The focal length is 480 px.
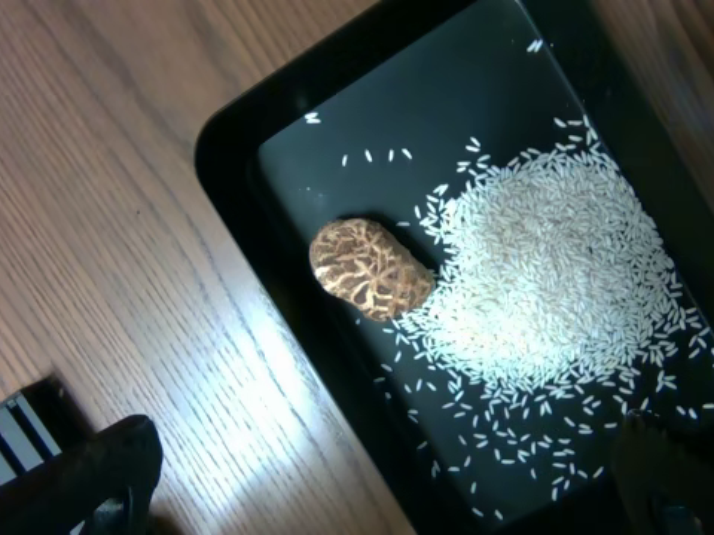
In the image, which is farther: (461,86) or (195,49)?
(195,49)

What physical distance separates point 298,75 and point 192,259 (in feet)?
0.40

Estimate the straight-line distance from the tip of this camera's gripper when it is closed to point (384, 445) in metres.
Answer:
0.17

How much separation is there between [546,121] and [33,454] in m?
0.34

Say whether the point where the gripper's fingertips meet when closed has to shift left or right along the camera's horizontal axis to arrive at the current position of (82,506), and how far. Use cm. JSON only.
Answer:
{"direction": "left", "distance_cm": 4.6}

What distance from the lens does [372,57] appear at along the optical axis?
24.1cm

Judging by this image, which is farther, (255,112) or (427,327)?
(427,327)

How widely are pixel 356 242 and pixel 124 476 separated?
16.5 cm

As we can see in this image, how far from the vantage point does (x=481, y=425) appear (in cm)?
25.9

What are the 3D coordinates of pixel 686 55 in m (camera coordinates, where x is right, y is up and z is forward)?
(0.163, 0.105, 0.227)

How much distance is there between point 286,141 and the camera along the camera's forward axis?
0.853 feet

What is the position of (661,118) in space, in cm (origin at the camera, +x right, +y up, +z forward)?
(15.3, 7.5, 23.2)

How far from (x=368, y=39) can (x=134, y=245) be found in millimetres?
173

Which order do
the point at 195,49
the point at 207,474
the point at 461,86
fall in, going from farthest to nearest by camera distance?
the point at 207,474, the point at 195,49, the point at 461,86

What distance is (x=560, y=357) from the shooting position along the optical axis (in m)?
0.25

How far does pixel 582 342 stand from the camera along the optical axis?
0.24 metres

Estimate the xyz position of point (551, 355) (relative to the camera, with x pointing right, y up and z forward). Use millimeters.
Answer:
(102, -47, 248)

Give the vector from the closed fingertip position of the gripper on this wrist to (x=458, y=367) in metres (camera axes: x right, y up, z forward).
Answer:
(0.050, -0.020, 0.162)

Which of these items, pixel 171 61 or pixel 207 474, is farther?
pixel 207 474

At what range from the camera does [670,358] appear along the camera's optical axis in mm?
240

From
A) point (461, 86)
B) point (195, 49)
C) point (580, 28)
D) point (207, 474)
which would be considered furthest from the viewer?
point (207, 474)

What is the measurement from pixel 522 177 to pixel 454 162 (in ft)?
0.12

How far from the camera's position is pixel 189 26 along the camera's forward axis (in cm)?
26.6

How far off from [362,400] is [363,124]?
0.480 ft

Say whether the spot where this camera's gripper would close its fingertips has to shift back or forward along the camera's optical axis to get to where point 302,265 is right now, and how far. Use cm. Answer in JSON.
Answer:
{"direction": "forward", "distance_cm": 17.0}

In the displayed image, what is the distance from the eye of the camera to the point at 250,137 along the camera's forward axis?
25.4 cm

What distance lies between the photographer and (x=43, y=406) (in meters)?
0.29
